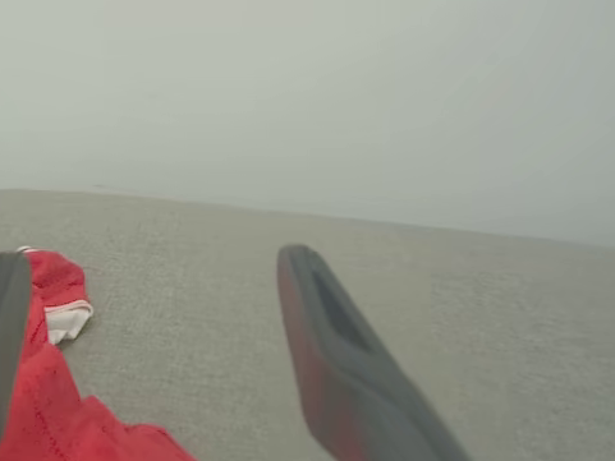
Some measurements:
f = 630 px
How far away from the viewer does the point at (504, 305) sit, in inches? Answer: About 16 in.
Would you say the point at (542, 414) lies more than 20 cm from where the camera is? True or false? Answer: True.
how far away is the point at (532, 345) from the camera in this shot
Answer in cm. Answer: About 37 cm.
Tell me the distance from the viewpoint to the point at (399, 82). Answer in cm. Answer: About 62 cm.
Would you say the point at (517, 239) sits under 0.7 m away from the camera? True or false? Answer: True.
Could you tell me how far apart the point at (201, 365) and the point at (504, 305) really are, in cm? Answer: About 19 cm.
